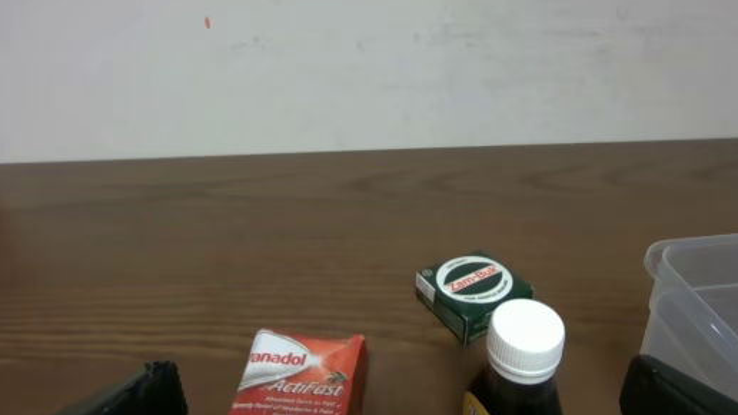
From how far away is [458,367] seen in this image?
1.006 ft

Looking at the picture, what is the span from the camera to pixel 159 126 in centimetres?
64.2

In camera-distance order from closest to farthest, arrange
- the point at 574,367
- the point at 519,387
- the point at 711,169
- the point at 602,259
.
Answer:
the point at 519,387
the point at 574,367
the point at 602,259
the point at 711,169

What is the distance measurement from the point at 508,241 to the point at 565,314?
0.101m

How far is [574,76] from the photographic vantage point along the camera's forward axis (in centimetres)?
56.5

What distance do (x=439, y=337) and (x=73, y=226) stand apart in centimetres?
41.1

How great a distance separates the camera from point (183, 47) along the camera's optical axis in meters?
0.589

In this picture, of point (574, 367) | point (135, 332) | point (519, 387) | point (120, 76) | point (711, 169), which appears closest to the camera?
point (519, 387)

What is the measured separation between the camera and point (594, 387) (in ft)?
0.929

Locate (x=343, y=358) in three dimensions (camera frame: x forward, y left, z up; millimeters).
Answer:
(273, 14, -89)

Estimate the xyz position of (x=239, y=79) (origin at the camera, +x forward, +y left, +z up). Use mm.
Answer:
(601, 163, 162)

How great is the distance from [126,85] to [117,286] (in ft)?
1.060

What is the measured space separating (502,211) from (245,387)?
315 millimetres

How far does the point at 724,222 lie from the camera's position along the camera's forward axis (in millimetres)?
429

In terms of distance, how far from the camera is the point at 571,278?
37.5 centimetres

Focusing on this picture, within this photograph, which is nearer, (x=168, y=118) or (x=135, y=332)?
(x=135, y=332)

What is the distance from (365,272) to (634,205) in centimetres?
29.0

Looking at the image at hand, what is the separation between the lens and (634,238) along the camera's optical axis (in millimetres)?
418

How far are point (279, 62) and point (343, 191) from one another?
0.619ft

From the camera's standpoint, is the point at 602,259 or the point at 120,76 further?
the point at 120,76

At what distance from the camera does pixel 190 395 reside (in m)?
0.302

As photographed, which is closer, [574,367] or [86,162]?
[574,367]

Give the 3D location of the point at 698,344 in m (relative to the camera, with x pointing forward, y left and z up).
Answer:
(0.193, -0.144, -0.060)
